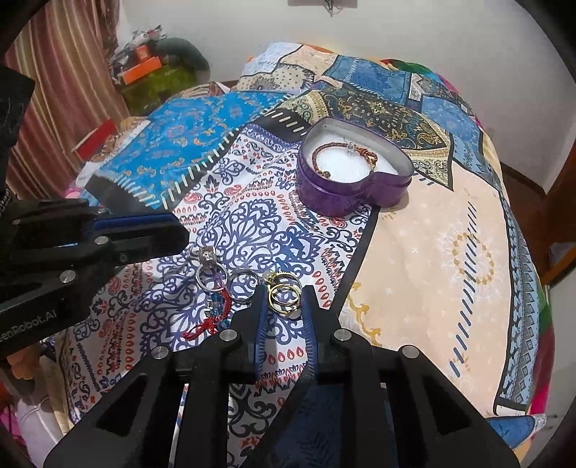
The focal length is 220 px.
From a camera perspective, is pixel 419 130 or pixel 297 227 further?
pixel 419 130

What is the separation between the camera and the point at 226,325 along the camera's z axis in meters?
0.116

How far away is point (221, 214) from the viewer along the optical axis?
0.172 metres

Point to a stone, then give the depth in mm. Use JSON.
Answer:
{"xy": [207, 257], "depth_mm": 145}

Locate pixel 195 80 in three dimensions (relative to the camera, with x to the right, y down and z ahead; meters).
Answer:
(-0.681, -1.257, 1.357)

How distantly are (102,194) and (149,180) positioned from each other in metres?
0.071

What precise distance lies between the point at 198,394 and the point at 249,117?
300 mm

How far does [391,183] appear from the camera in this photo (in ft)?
0.499

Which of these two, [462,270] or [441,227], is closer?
[462,270]

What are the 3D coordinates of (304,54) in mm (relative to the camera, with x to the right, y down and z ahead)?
(77, -597, 539)

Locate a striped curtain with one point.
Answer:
(64, 90)

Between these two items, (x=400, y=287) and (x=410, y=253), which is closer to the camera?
(x=400, y=287)

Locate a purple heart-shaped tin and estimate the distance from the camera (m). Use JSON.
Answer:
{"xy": [342, 191], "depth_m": 0.145}

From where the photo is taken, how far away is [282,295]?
0.413 ft

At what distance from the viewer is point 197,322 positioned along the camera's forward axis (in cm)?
11.8

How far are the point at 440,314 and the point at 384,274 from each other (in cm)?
5.6

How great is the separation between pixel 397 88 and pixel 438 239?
1.982 feet

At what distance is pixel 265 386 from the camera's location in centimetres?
9.3

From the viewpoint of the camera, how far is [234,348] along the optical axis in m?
0.072

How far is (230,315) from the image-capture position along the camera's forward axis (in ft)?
0.406
